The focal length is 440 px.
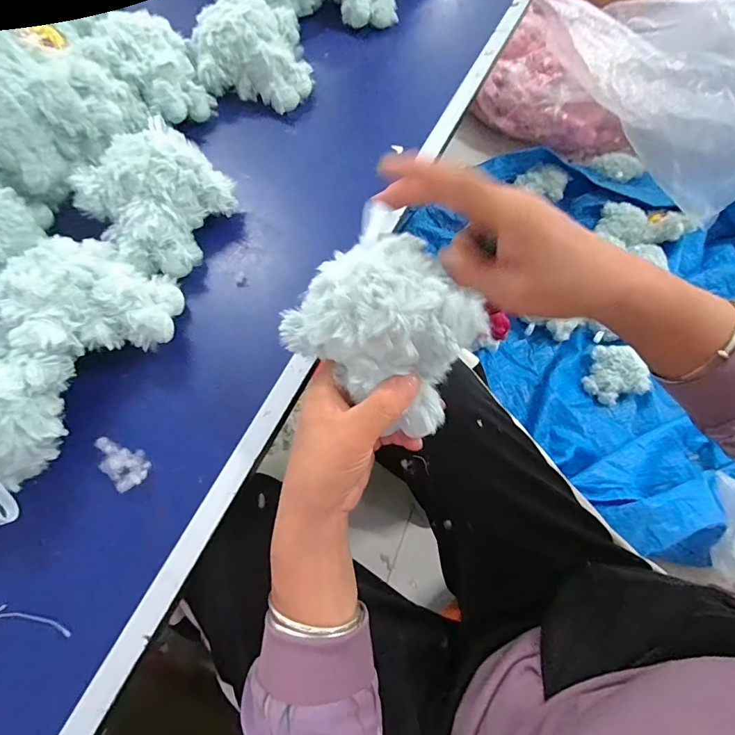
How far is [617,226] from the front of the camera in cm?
106.7

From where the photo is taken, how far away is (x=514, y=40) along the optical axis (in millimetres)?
1131

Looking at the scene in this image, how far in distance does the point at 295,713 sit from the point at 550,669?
0.667ft

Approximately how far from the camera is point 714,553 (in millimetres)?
737

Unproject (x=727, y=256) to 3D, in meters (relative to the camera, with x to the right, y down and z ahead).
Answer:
(0.868, -0.268, 1.056)

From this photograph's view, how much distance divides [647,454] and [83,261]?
94.9 cm

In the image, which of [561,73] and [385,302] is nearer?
[385,302]

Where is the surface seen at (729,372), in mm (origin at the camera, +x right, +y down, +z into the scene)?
(233, 3, 283)

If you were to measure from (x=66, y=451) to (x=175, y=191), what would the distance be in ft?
0.77

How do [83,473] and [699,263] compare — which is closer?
[83,473]

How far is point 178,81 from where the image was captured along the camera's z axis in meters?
0.45

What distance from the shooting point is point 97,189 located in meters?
0.38

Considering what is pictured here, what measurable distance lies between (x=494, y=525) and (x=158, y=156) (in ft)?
1.47

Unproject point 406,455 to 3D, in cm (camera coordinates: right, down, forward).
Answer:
(4.0, 8.9, 44.9)

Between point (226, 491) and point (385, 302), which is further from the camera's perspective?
point (226, 491)

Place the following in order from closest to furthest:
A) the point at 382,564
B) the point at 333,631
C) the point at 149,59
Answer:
the point at 333,631
the point at 149,59
the point at 382,564

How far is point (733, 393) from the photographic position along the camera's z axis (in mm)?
289

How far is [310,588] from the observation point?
0.29 meters

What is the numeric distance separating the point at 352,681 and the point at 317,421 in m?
0.17

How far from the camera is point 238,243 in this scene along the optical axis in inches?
16.88

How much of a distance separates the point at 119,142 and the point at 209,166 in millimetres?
75

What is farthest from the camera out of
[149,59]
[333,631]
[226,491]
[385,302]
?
[149,59]

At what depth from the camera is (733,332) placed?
10.91 inches
